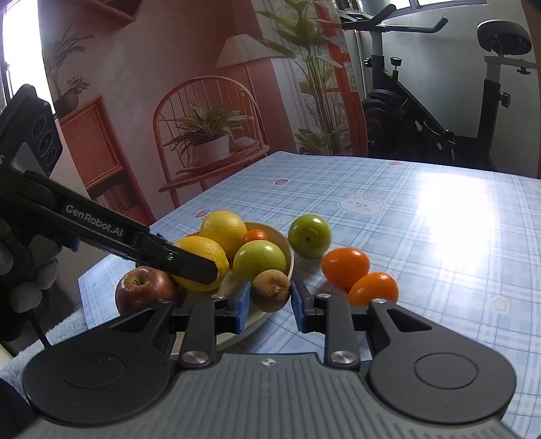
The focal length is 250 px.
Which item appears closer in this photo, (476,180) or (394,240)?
(394,240)

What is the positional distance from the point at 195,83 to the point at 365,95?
2.885ft

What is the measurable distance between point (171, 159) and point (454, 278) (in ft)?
3.051

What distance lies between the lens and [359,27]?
2.333 ft

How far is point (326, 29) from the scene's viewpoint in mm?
853

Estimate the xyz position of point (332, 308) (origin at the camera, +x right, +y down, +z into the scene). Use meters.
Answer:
(0.024, 0.033, 0.089)

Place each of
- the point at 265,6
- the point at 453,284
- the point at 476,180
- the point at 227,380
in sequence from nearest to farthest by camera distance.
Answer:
the point at 227,380
the point at 453,284
the point at 476,180
the point at 265,6

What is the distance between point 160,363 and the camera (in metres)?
0.050

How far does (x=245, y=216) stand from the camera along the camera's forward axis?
40.0cm

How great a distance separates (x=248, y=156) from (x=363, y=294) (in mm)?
882

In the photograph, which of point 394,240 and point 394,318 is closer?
point 394,318

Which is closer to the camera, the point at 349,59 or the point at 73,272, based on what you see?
the point at 349,59

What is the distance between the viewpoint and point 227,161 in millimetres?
962

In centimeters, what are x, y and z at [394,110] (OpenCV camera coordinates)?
(58.1, -51.1, 97.7)

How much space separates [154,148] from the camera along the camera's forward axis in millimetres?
844

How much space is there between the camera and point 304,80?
3.065 feet

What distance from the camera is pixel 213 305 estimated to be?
0.090 meters

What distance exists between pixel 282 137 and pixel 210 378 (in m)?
1.034

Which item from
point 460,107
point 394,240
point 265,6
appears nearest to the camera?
point 394,240

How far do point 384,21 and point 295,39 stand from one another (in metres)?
0.664

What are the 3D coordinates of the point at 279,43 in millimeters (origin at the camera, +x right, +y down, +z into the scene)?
(47, -720, 836)

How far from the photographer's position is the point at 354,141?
43.83 inches

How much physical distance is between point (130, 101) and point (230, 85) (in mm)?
381
